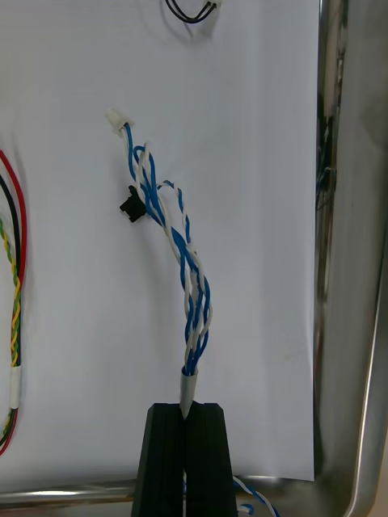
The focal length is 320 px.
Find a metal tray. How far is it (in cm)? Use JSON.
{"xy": [356, 258], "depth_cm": 12.4}
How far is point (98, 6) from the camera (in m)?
0.11
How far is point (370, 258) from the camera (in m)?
0.12
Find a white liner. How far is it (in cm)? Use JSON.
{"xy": [73, 243], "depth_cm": 13.8}
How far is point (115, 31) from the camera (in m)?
0.12
